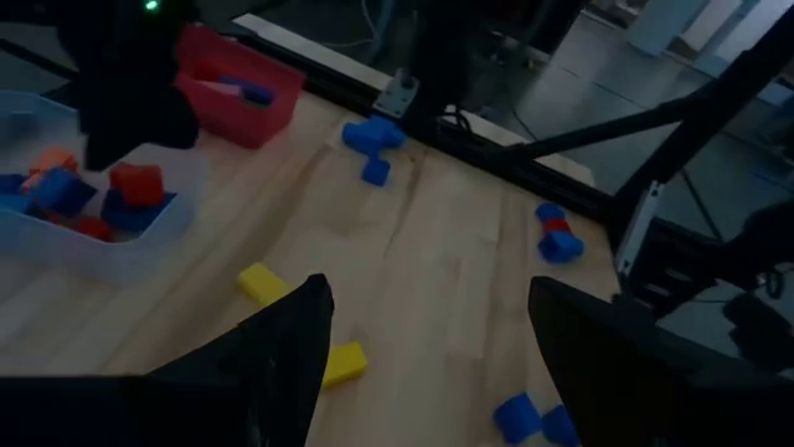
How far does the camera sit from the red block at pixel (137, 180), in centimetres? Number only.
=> 35.2
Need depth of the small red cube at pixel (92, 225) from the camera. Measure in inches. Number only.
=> 13.1
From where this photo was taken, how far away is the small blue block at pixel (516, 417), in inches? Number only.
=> 13.7
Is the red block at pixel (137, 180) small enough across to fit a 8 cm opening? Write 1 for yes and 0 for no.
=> 1
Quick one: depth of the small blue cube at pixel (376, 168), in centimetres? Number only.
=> 54.2
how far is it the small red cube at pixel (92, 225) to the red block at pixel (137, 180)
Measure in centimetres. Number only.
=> 5.1
